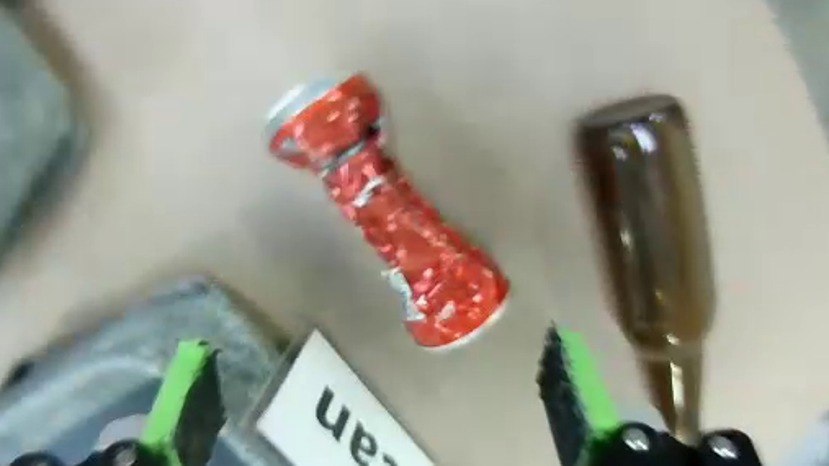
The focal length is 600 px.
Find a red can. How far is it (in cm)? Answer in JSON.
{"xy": [326, 126], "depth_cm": 22.1}
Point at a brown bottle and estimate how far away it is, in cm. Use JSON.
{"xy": [635, 143], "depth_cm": 22.9}
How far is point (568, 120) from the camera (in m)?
0.272
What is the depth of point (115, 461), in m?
0.097
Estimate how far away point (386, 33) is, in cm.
26.3
